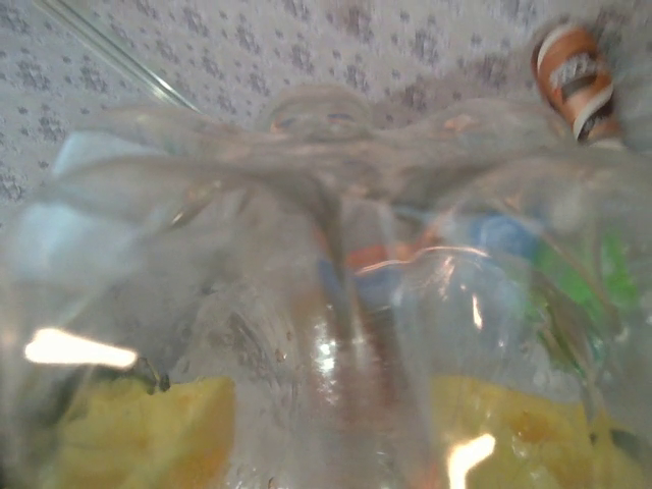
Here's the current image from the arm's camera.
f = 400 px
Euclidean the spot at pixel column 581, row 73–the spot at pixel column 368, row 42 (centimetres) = 25.8
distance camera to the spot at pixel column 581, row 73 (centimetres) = 36.0
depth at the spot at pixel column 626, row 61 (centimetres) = 40.2
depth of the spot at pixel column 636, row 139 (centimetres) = 35.1
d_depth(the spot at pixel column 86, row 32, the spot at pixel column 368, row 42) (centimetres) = 15.9
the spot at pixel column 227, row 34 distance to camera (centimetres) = 59.0
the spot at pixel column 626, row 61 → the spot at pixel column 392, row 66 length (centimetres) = 25.8
